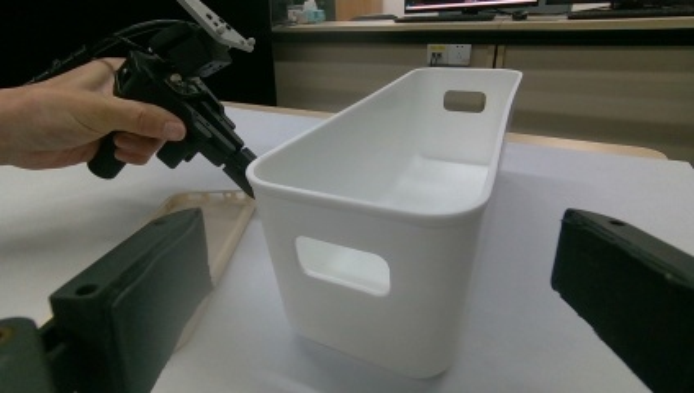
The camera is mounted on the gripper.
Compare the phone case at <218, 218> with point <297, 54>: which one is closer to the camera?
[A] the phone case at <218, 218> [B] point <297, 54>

A

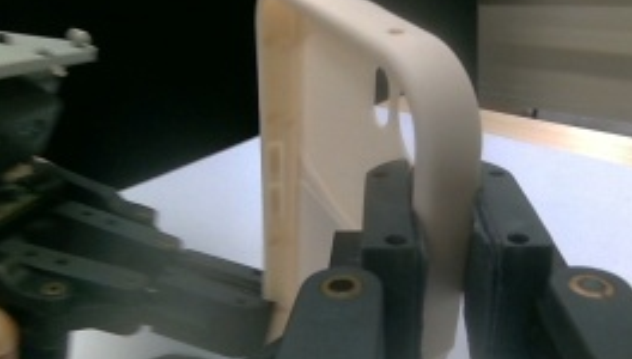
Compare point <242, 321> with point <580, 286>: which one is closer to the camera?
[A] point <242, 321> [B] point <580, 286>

B

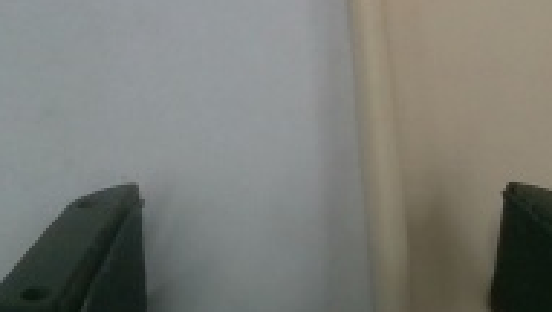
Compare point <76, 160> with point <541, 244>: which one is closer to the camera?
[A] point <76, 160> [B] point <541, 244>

B

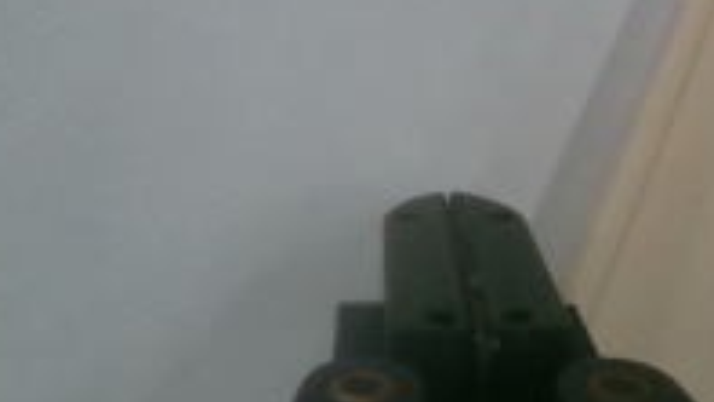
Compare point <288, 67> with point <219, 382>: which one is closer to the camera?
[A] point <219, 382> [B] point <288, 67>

A

